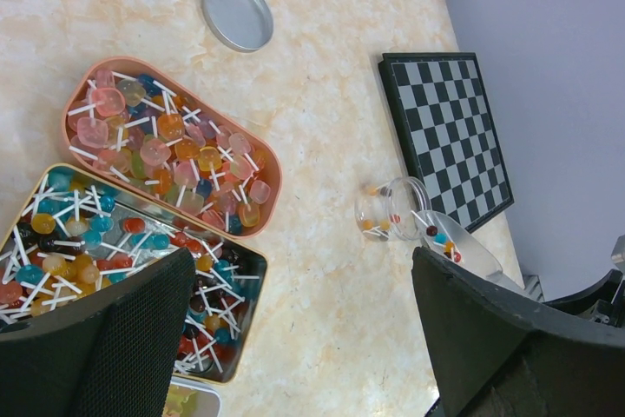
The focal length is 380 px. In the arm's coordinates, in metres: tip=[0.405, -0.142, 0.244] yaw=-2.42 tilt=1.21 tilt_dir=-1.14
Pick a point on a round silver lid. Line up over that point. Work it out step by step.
Round silver lid: pixel (239, 19)
Where the gripper would land: (144, 279)
Gap right in the picture ≈ 0.067 m
Gap up in the picture ≈ 0.288 m
Picture right, in the arm's axes = (cos(yaw), sin(yaw)) = (cos(-2.42), sin(-2.42)) = (-0.751, -0.661)
Picture up, in the arm's axes = (-sin(yaw), cos(yaw)) = (0.661, -0.751)
Move = gap right · picture right + gap up · picture up = 0.067 · (-0.751, -0.661) + 0.288 · (0.661, -0.751) = (0.140, -0.261) m
Target = tip + move = (0.405, -0.142) + (0.140, -0.261) = (0.545, -0.403) m
Distance to move = √(0.140² + (-0.261)²) = 0.296 m
Already lined up (within 0.02 m)? 0.296 ≥ 0.02, so no
